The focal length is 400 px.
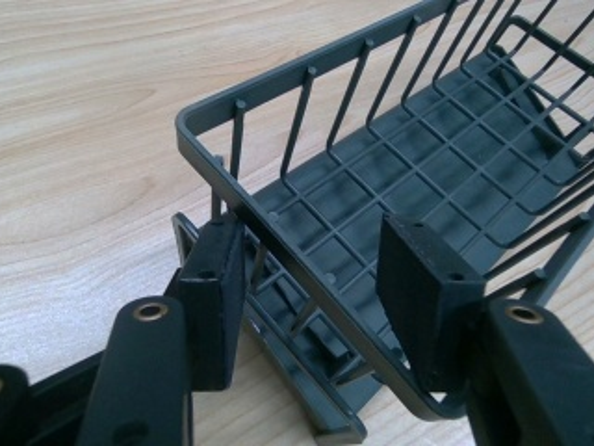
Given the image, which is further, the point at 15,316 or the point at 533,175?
the point at 533,175

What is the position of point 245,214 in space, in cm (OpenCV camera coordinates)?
(-1.1, -0.2, 8.9)

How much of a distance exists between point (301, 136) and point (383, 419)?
0.16 metres

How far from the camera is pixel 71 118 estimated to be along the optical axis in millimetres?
217

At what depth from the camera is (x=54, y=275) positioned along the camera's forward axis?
0.568ft

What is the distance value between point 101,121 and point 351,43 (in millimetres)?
159

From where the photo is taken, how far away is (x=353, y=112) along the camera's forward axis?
0.860ft

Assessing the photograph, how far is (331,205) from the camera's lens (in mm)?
182

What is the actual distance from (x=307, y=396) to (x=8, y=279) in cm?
13.7

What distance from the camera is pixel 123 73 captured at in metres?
0.24

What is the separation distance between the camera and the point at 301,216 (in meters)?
0.17

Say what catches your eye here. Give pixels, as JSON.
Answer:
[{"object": "dark grey wire basket", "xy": [440, 157]}]

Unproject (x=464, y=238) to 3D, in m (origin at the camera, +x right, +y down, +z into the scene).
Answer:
(0.080, 0.008, 0.197)

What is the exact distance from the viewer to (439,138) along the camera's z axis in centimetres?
21.2

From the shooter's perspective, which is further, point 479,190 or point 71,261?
point 479,190

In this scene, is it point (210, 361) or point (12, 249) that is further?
point (12, 249)

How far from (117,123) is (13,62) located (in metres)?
0.08

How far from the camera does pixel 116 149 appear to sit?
213 millimetres
